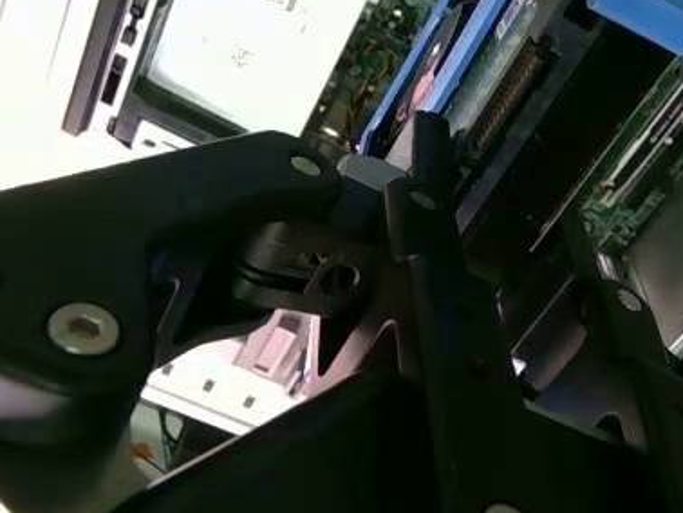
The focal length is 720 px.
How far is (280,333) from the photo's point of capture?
0.614 meters

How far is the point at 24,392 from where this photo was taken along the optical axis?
6.8cm

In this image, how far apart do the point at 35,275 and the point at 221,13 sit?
0.271 metres

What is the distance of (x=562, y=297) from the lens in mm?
125

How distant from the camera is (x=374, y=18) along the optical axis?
452mm

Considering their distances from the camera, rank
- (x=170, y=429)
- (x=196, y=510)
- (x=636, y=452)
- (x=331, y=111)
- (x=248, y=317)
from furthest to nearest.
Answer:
(x=170, y=429), (x=331, y=111), (x=248, y=317), (x=636, y=452), (x=196, y=510)

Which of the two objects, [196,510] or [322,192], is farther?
[322,192]

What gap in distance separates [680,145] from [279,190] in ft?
1.431

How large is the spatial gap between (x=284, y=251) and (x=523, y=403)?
1.74 inches

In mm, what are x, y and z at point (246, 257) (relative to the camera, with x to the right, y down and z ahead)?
(-14, 0, 108)

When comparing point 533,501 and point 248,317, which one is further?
point 248,317

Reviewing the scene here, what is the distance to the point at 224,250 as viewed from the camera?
10.5 centimetres

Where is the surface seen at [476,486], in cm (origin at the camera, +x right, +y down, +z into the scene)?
(1.3, 2.2, 6.9)

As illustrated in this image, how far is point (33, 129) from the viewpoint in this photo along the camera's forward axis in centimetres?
55.7

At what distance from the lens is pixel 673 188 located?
19.07 inches

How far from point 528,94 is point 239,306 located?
0.064 metres

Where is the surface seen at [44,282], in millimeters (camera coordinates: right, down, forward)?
(-29, 3, 76)

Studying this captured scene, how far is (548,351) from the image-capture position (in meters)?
0.125

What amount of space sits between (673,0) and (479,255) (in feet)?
0.190

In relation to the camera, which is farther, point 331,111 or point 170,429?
point 170,429

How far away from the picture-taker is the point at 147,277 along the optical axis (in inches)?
3.23

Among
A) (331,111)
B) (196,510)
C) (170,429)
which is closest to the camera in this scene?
(196,510)

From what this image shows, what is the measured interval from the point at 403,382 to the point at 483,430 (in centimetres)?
1.3
